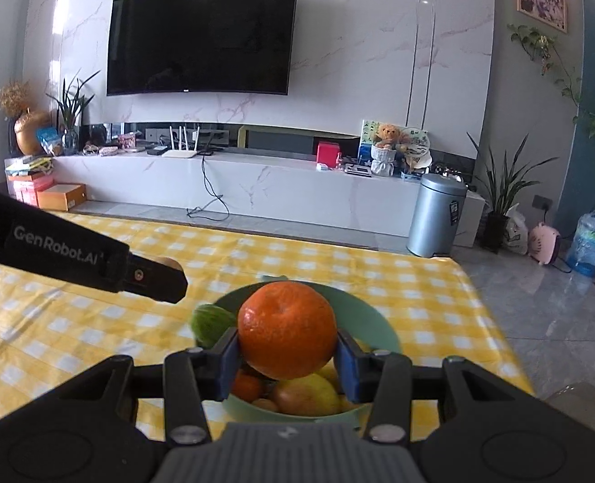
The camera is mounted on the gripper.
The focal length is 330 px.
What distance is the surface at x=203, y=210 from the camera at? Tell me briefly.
195 centimetres.
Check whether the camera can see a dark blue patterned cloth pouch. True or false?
false
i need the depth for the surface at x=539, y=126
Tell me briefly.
Estimated at 175 centimetres.
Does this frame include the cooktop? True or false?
false
